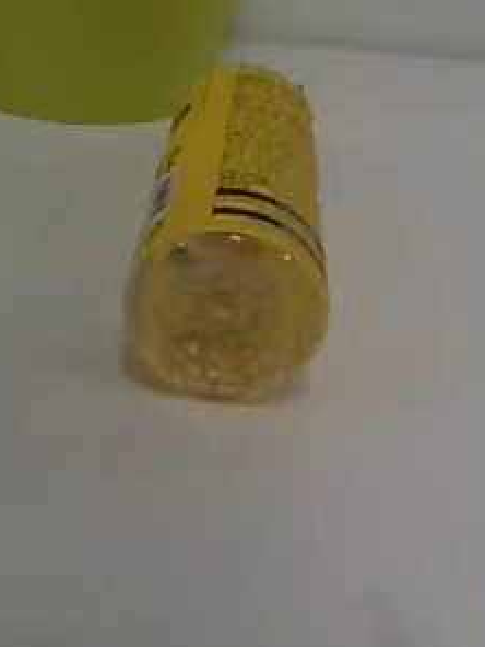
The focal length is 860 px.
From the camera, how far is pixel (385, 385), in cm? about 29.9 cm
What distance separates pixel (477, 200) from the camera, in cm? about 43.3 cm
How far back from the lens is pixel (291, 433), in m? about 0.272 m
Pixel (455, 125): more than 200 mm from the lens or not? yes
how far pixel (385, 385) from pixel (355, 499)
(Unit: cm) about 5.8 cm
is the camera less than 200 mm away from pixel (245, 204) no
